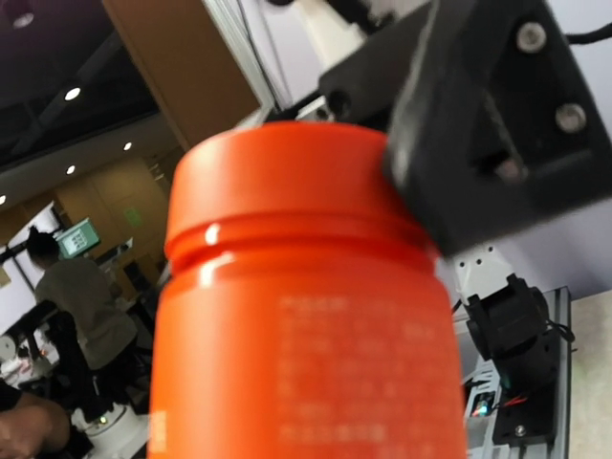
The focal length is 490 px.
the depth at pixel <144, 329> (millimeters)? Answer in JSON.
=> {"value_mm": 3591}
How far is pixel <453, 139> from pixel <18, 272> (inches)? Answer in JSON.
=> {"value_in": 149.1}
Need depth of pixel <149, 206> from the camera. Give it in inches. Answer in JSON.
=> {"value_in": 194.1}
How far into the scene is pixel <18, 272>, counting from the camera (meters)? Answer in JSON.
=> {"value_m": 3.228}
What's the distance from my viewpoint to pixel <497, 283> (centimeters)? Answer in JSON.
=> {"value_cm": 49.0}
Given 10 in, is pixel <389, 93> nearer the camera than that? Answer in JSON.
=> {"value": true}
